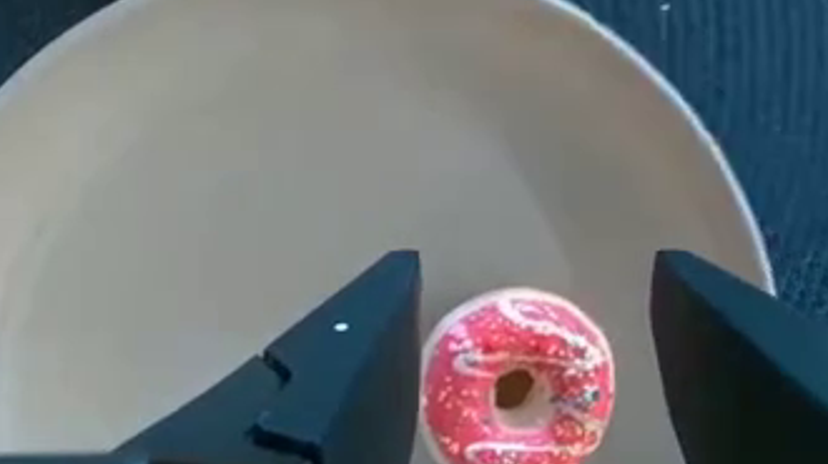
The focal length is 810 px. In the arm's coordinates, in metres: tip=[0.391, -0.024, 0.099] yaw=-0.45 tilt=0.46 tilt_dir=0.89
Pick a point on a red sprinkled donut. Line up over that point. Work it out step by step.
Red sprinkled donut: pixel (518, 364)
Going straight down, the gripper lands at: (470, 247)
Gap right in the image: about 0.011 m
Gap up in the image: about -0.027 m
Image right, in the arm's axes = (cos(yaw), sin(yaw)) = (cos(-0.45), sin(-0.45)) = (0.900, -0.435)
Image up, in the arm's axes = (-sin(yaw), cos(yaw)) = (0.435, 0.900)
Move = gap right * image right + gap up * image up = 0.011 * (0.900, -0.435) + (-0.027) * (0.435, 0.900) = (-0.002, -0.029) m
Target = tip + move = (0.391, -0.024) + (-0.002, -0.029) = (0.389, -0.053) m
Distance to move = sqrt((-0.002)^2 + (-0.029)^2) = 0.029 m
Already lined up (within 0.02 m)? 0.029 >= 0.02, so no
